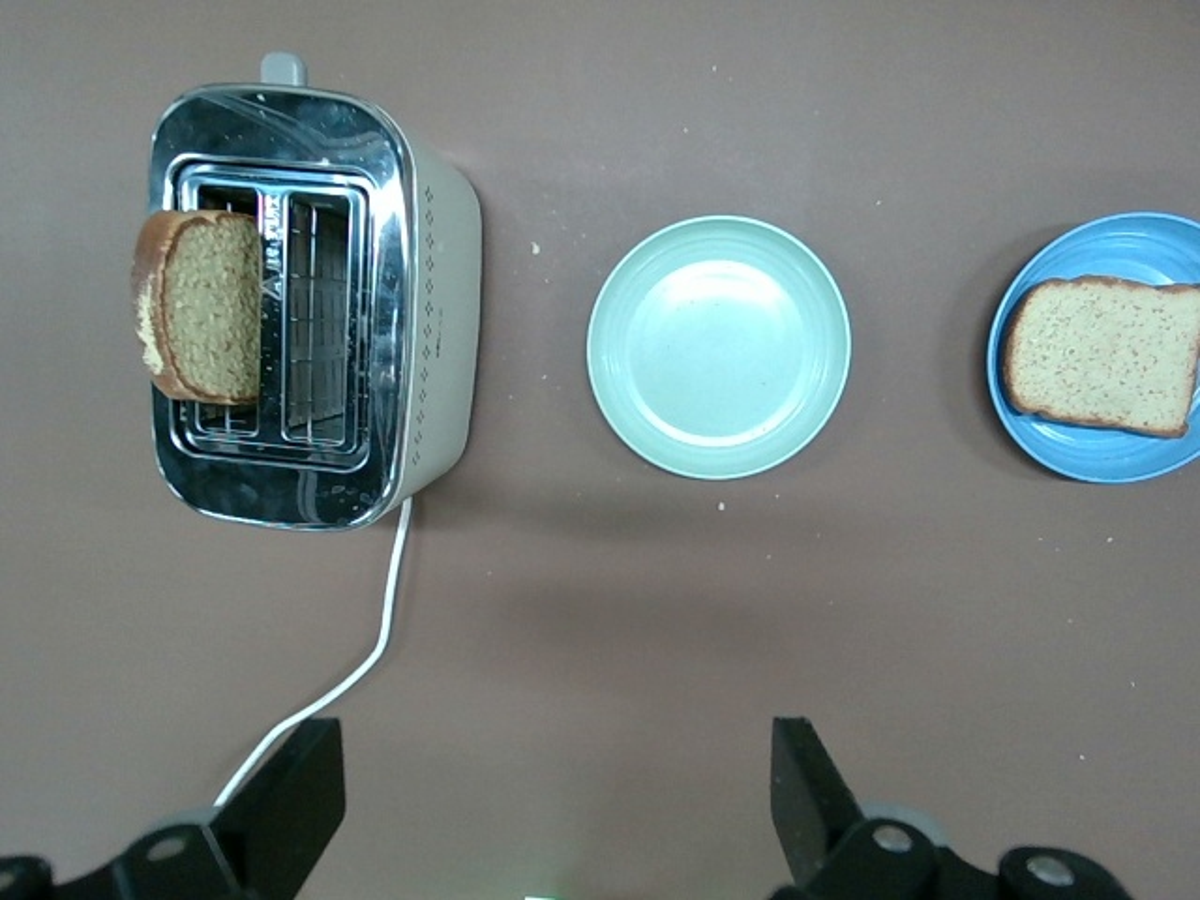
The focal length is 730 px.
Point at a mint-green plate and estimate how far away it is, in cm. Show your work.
Position in the image: (719, 336)
Edges: (587, 347), (850, 347)
Apparent span = 850 - 587 = 263 px
True span ≈ 19.8 cm
Distance = focal length * true span / apparent span = 730 * 19.8 / 263 = 55.0 cm
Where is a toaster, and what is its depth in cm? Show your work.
Position in the image: (368, 220)
Edges: (315, 90), (315, 529)
Apparent span = 529 - 90 = 439 px
True span ≈ 24.3 cm
Distance = focal length * true span / apparent span = 730 * 24.3 / 439 = 40.4 cm
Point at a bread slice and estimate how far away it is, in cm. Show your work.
Position in the image: (197, 261)
Edges: (195, 212), (195, 400)
Apparent span = 400 - 212 = 188 px
True span ≈ 9.9 cm
Distance = focal length * true span / apparent span = 730 * 9.9 / 188 = 38.4 cm
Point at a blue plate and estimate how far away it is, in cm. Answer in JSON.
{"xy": [1152, 248], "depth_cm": 53.2}
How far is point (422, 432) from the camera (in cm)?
45.7
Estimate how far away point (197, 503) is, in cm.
43.0
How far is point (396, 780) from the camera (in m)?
0.66
